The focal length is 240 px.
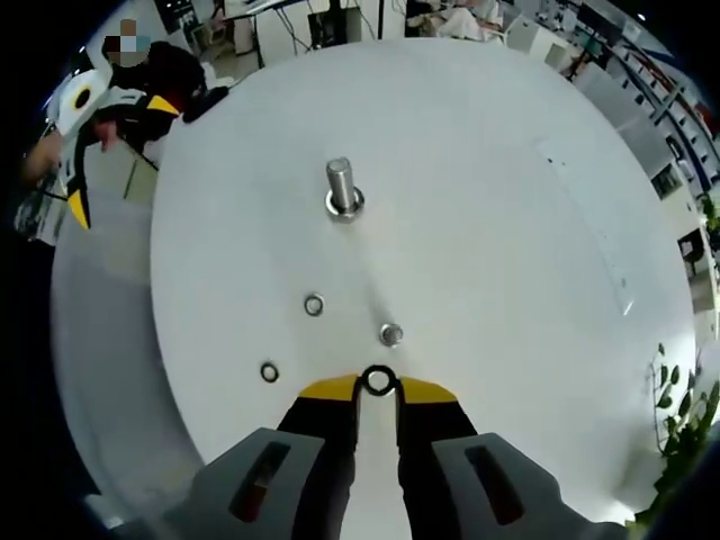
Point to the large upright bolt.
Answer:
(343,186)

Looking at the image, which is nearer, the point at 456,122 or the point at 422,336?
the point at 422,336

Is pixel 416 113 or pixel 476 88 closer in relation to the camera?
pixel 416 113

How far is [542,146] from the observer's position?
0.261m

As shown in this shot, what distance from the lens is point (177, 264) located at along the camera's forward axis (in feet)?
0.716

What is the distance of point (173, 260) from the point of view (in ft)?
0.721

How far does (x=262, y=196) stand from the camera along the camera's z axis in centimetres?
23.7

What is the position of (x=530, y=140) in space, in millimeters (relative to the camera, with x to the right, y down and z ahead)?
(252, -210, 264)

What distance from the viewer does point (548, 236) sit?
0.721 ft

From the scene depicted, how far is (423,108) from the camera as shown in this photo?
0.899 ft

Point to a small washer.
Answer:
[379, 380]

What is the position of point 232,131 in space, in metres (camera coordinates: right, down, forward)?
(-0.209, -0.222, 0.275)

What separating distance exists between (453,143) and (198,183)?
0.342 meters

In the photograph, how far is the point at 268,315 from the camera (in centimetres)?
20.3

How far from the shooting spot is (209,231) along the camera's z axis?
0.748 ft

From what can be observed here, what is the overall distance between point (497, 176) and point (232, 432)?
1.336ft

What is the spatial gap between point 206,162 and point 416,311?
34.2 cm

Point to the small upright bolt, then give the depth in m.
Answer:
(390, 333), 0.197 m

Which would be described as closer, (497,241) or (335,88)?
(497,241)

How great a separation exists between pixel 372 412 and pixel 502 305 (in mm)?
153
